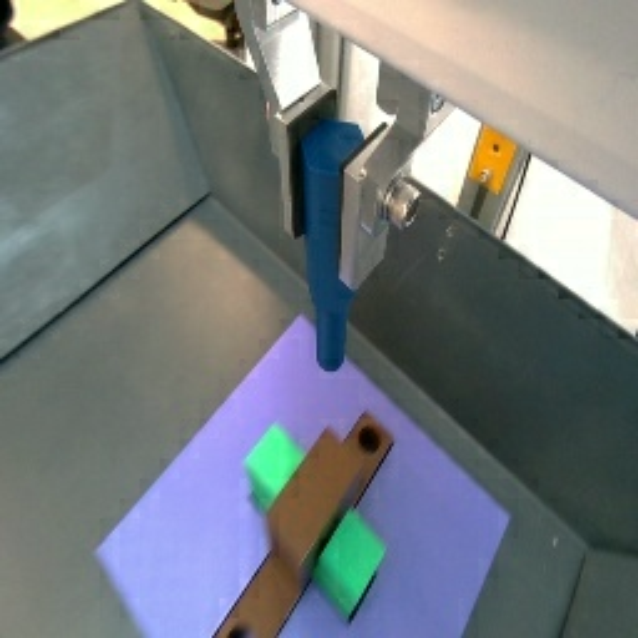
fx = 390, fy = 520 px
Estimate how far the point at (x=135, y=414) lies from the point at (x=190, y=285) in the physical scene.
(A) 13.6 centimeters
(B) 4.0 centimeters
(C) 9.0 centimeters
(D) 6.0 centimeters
A
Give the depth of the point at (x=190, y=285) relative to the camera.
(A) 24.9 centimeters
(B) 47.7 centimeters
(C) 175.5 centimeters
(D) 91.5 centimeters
B
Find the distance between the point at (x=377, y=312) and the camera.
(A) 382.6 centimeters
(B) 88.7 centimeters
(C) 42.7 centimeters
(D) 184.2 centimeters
C
